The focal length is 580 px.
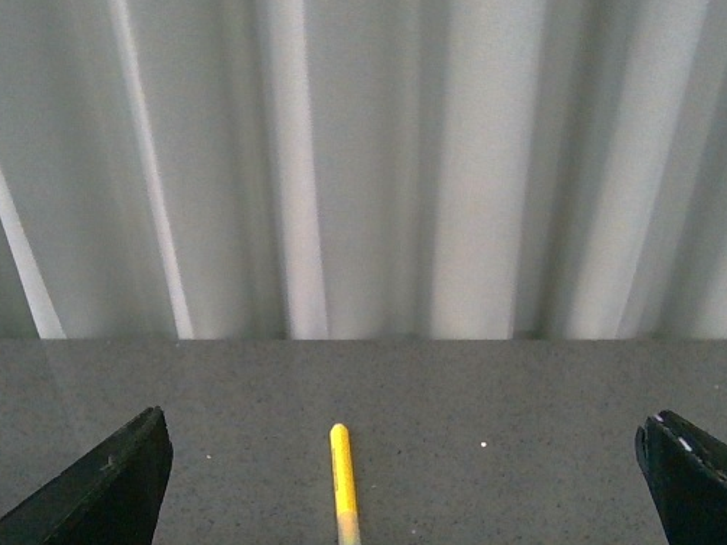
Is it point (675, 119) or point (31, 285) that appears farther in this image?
point (31, 285)

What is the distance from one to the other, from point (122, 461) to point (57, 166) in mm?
582

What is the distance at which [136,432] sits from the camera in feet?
0.286

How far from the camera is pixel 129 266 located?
672mm

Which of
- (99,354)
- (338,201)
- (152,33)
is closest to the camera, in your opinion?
(152,33)

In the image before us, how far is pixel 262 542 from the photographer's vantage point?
0.407m

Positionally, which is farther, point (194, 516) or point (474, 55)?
point (474, 55)

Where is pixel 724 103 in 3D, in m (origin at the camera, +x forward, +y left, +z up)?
(0.581, -0.357, 0.167)

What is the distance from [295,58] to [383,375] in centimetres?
31.4

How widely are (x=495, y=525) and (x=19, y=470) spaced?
0.395 meters

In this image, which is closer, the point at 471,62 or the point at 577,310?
the point at 471,62

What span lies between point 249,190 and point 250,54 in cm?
13.7

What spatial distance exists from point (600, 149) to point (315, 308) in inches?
13.18

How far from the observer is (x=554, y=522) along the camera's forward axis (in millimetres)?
423

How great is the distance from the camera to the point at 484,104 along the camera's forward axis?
528 millimetres

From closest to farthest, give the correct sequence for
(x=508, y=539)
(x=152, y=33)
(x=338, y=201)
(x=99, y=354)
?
1. (x=508, y=539)
2. (x=152, y=33)
3. (x=338, y=201)
4. (x=99, y=354)

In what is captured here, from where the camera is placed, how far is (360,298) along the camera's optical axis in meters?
0.658

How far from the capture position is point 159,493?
9.3 cm

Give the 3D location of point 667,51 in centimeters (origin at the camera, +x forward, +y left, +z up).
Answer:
(50.1, -25.8, 18.8)

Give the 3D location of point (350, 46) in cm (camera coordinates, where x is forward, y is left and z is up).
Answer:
(52.1, 1.2, 20.1)

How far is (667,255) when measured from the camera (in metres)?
0.654

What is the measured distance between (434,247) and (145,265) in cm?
33.5

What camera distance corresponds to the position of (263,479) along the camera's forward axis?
1.514 feet
